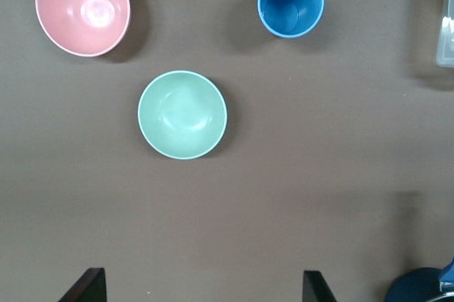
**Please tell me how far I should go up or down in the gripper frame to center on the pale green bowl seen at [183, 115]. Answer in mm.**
up by 80 mm

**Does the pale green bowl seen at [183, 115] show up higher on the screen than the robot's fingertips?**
yes

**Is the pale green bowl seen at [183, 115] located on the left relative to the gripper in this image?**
yes

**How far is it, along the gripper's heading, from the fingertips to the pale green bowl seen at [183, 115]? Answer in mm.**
roughly 408 mm

